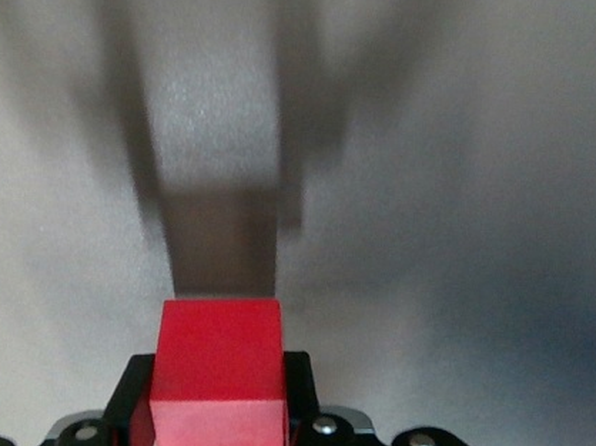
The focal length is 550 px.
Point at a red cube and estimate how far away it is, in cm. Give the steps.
Position in the image: (217, 384)
Endpoints: (151, 384), (284, 384)
Apparent size = 284 - 151 = 133 px
Real size ≈ 3.5 cm
Depth = focal length × real size / apparent size = 550 × 3.5 / 133 = 14.5 cm
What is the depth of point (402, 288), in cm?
20.0
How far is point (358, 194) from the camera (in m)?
0.174
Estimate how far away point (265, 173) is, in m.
0.167
